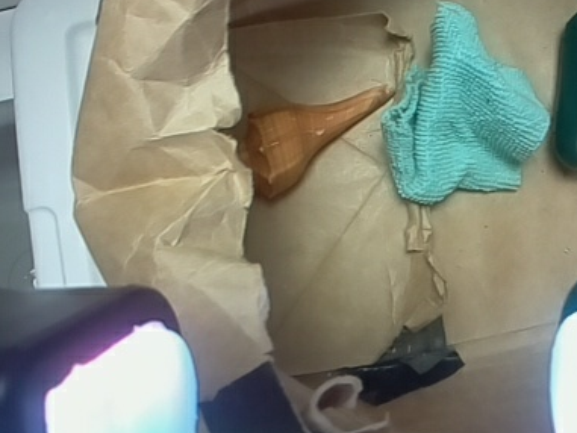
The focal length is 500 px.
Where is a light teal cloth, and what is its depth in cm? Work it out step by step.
Position in the image: (467, 121)
Edge pixels: (425, 203), (496, 61)
Span in pixels = √((496 − 425)² + (203 − 61)²) = 159 px
Actual span ≈ 6.1 cm
Distance = focal length × actual span / span in pixels = 500 × 6.1 / 159 = 19.2 cm
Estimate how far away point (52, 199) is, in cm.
21.0
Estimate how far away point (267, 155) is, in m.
0.193
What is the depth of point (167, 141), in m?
0.117
